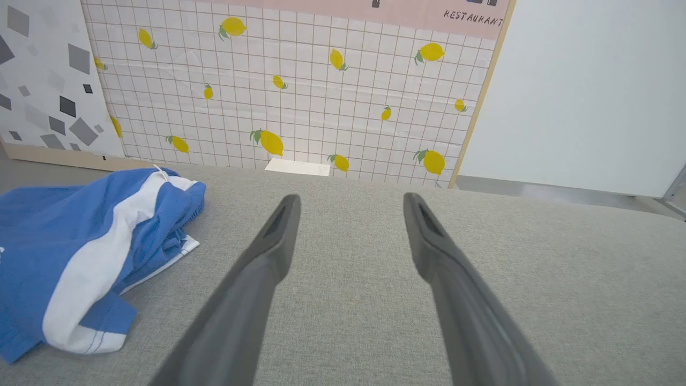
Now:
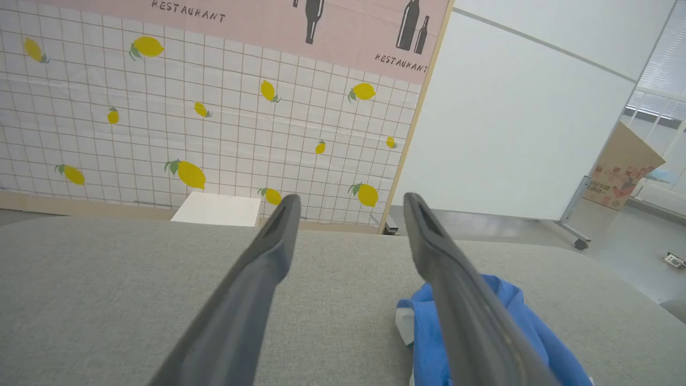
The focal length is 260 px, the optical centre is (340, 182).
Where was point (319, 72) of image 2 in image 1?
[386, 36]
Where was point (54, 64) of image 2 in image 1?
[161, 49]
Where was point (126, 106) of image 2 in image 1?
[218, 83]
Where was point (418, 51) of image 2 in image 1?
[492, 3]
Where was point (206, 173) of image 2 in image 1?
[284, 141]
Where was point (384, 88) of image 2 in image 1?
[453, 47]
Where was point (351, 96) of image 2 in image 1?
[418, 58]
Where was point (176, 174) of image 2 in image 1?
[259, 142]
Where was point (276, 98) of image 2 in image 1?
[344, 66]
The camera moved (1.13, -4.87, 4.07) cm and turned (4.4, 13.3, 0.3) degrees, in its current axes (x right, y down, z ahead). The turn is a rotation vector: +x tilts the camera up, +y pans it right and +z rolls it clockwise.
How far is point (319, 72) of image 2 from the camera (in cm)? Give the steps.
Match in image 1: (386, 36)
Lens distortion: small
With the camera's turn undone = (386, 36) rotated by (-4.4, -13.3, -0.3) degrees = (324, 63)
Parallax in y = 63 - 72 = -9 px, too small to triangulate
Estimated depth: about 75.7 cm
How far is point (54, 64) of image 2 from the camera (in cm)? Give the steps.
Match in image 1: (161, 49)
Lens distortion: too large to triangulate
Estimated depth: about 63.2 cm
